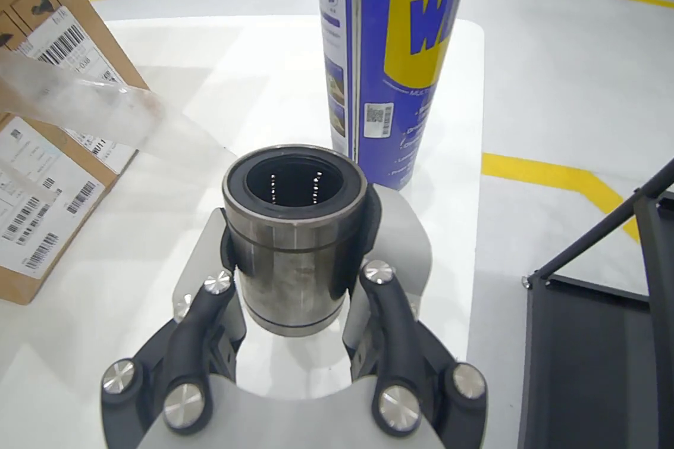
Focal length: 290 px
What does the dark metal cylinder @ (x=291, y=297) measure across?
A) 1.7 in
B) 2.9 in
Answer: A
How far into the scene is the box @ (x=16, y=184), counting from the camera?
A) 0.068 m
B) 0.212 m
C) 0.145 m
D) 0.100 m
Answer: B
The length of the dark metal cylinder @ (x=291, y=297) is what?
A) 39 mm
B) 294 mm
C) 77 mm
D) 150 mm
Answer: C
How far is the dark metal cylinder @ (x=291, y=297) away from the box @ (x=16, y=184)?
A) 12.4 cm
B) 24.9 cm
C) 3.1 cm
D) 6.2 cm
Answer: B
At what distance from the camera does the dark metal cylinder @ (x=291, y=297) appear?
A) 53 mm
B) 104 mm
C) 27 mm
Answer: B
